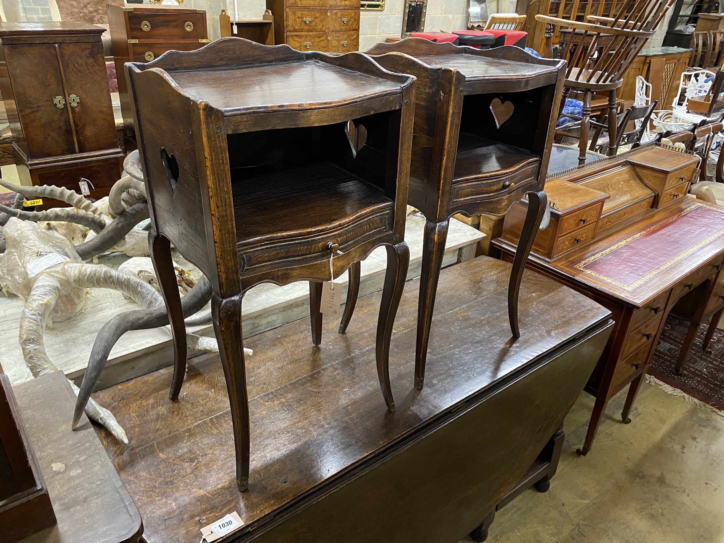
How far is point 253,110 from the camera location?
0.78m

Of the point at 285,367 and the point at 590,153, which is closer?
the point at 285,367

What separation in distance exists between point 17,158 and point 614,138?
11.1ft

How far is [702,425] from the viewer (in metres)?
2.41

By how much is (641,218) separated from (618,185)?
0.66ft

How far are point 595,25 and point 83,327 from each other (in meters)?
2.76

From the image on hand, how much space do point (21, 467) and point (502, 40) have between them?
150 inches

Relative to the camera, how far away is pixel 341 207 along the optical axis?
1020 millimetres

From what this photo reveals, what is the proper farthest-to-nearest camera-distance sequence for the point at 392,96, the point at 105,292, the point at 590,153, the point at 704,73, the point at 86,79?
the point at 704,73 > the point at 590,153 > the point at 86,79 > the point at 105,292 > the point at 392,96

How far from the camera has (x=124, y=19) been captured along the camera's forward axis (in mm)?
3078

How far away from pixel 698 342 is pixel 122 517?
3.16 meters

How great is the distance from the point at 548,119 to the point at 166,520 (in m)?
1.29

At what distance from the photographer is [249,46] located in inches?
44.2

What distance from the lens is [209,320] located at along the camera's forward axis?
1.56 metres

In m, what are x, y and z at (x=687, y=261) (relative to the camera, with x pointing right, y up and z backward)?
(1.37, 0.04, -2.14)

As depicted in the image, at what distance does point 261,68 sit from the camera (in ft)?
3.61

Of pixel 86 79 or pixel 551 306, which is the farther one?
pixel 86 79

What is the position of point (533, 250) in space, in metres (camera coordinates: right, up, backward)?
(0.72, 0.09, -2.15)

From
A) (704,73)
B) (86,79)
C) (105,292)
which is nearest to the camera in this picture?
(105,292)

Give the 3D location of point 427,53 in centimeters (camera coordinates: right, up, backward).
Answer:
(18, 59, -138)

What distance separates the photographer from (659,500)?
2.04m

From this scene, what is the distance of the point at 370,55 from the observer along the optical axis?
1.29 metres

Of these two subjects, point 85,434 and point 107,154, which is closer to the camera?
point 85,434
